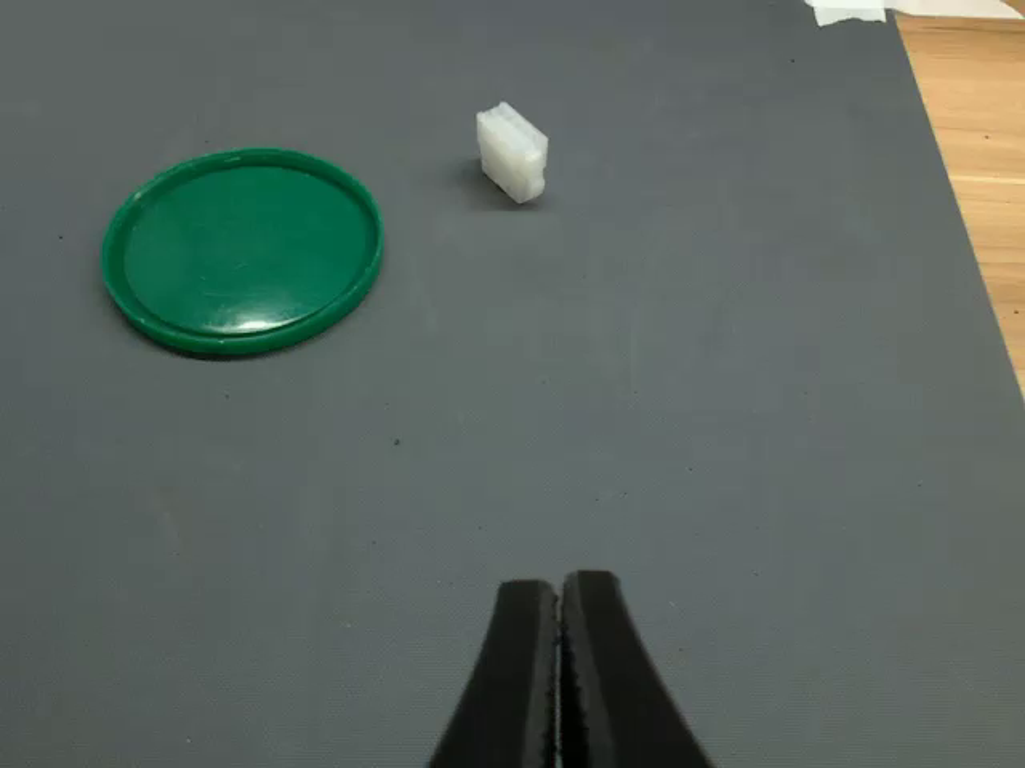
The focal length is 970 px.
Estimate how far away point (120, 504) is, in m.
0.26
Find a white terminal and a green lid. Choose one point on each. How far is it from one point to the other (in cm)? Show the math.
White terminal: pixel (513, 154), depth ≈ 32.5 cm
Green lid: pixel (242, 248), depth ≈ 31.8 cm
Offset in the image plane ≈ 9.4 cm
Depth offset = 32.5 - 31.8 = 0.7 cm
Total distance = √(offset in the image plane² + depth offset²) = √(9.4² + 0.7²) = 9.4 cm
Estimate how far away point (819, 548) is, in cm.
26.2
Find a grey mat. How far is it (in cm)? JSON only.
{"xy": [721, 402], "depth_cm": 29.0}
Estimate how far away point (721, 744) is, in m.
0.23
